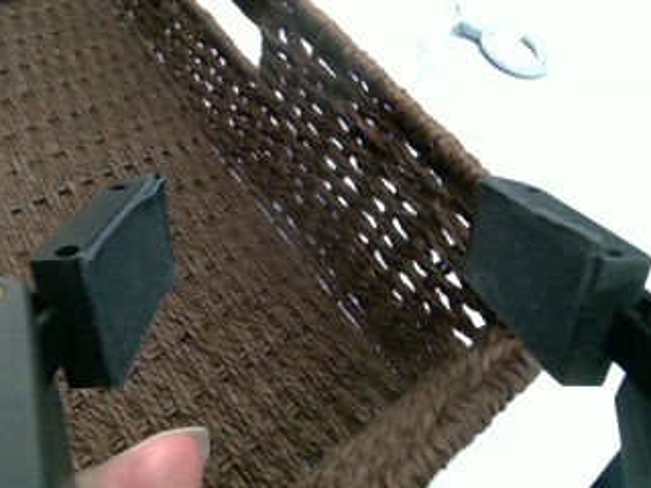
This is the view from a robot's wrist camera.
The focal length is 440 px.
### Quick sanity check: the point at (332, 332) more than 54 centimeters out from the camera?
No.

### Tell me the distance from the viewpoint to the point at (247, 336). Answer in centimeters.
Close to 20.8 centimeters.

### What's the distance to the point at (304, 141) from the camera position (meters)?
The depth is 0.194 meters.

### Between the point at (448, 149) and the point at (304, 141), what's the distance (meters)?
Roughly 0.079 meters.

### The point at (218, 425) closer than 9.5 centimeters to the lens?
No.

